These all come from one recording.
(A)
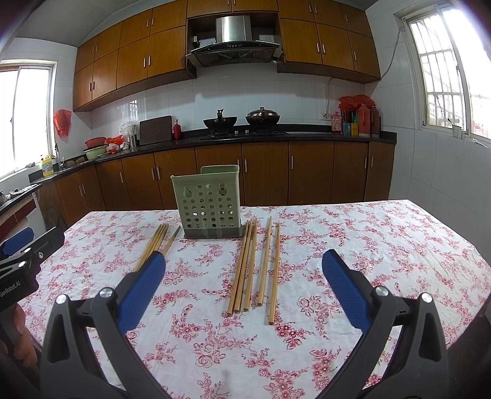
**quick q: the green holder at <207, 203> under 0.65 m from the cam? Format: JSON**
{"answer": true}

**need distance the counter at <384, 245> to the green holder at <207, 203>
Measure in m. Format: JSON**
{"answer_m": 0.39}

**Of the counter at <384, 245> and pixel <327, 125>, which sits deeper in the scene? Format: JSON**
{"answer": "pixel <327, 125>"}

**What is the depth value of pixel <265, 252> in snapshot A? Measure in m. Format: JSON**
{"answer_m": 0.35}

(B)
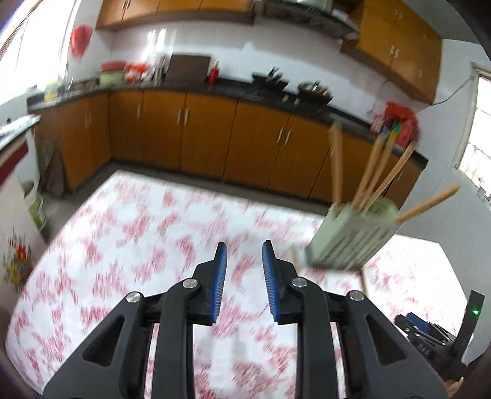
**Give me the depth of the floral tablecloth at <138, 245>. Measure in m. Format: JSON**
{"answer_m": 0.27}

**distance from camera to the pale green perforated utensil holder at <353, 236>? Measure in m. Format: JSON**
{"answer_m": 0.26}

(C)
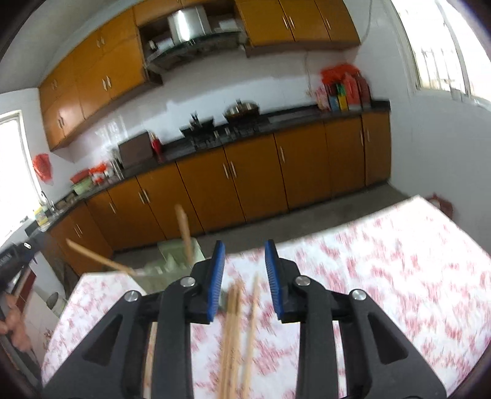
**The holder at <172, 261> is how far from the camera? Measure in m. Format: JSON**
{"answer_m": 0.31}

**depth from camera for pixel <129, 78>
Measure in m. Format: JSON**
{"answer_m": 1.15}

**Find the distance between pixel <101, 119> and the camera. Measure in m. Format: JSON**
{"answer_m": 1.59}

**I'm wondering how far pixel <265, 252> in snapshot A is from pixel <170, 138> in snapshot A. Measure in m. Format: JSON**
{"answer_m": 1.94}

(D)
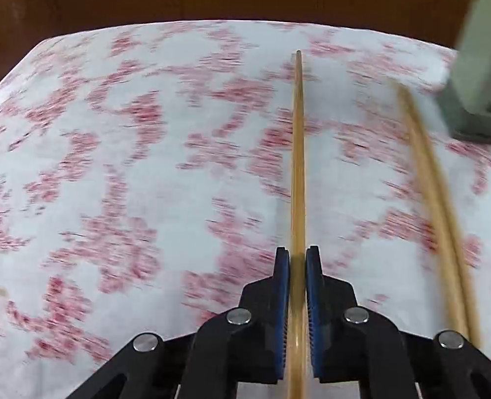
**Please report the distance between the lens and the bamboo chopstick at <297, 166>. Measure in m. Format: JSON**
{"answer_m": 0.16}

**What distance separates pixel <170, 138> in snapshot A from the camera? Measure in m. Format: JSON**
{"answer_m": 1.90}

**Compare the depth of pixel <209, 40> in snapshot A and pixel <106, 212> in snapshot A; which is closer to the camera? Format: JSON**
{"answer": "pixel <106, 212> in snapshot A"}

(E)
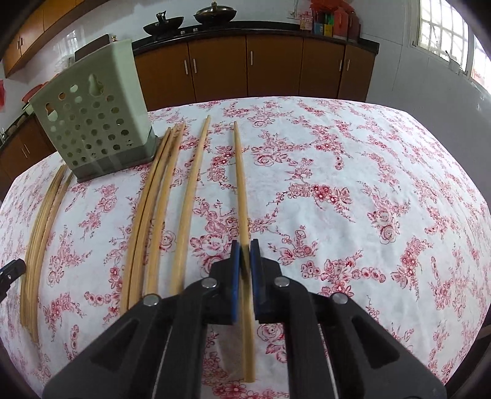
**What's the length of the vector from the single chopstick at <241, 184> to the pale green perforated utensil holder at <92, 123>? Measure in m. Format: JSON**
{"answer_m": 0.17}

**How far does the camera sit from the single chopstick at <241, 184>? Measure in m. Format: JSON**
{"answer_m": 0.17}

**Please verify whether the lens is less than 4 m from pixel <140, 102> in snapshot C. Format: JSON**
{"answer": true}

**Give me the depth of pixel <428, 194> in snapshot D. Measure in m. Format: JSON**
{"answer_m": 0.15}

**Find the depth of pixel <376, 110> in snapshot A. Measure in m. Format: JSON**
{"answer_m": 1.48}

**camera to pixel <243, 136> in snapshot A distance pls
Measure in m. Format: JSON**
{"answer_m": 1.50}

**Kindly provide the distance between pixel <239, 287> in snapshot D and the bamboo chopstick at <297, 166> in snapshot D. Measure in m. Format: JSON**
{"answer_m": 0.07}

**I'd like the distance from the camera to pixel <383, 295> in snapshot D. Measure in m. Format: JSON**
{"answer_m": 0.12}

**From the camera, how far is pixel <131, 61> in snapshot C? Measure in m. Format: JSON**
{"answer_m": 1.08}

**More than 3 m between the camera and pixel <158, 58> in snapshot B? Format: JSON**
{"answer": false}

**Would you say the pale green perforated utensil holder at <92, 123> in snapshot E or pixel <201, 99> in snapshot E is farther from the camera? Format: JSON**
{"answer": "pixel <201, 99> in snapshot E"}

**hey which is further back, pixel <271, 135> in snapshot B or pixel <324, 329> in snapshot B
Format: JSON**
{"answer": "pixel <271, 135> in snapshot B"}

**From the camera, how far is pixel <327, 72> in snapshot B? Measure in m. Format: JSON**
{"answer_m": 1.43}

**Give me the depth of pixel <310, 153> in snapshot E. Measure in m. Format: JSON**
{"answer_m": 0.20}

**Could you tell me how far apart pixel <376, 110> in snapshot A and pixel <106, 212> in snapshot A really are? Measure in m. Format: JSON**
{"answer_m": 2.35}

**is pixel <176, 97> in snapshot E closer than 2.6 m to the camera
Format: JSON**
{"answer": true}

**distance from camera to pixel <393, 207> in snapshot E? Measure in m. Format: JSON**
{"answer_m": 0.15}

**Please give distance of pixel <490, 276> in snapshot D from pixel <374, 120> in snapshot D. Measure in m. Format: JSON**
{"answer_m": 0.12}

